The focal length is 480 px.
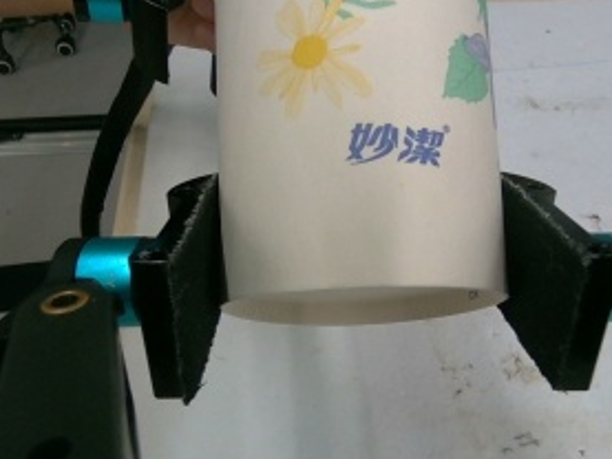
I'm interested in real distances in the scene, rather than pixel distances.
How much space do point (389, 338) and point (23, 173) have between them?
4.921ft

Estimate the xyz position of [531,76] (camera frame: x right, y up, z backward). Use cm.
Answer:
(18.1, 12.4, -38.1)

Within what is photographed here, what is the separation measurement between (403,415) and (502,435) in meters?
0.039

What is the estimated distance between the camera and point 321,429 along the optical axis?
0.192m

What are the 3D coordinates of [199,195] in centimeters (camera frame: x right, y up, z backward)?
(-2.0, 0.6, -9.1)

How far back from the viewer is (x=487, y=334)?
21.9 centimetres

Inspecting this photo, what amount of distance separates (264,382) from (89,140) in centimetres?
150.7

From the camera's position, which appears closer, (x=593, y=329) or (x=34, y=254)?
(x=593, y=329)

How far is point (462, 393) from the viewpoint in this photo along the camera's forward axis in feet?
0.656

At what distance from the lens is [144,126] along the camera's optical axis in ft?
1.124

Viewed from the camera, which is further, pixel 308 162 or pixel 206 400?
pixel 206 400

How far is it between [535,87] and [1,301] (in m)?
0.528

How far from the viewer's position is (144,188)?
296mm

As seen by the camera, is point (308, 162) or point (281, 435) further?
point (281, 435)

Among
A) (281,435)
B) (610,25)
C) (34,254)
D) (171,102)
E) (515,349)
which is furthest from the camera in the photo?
(34,254)

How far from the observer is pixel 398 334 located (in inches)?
8.69

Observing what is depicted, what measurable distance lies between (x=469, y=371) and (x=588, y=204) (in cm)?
14.2

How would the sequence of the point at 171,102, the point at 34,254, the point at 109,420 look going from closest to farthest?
the point at 109,420, the point at 171,102, the point at 34,254

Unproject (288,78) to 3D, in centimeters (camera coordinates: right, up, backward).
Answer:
(-0.3, 2.5, -7.8)

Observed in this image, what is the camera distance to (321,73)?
0.253 feet

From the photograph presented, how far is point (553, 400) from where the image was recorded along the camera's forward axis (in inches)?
7.74

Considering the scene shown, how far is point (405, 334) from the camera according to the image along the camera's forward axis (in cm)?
22.1

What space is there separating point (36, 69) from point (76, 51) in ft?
0.575
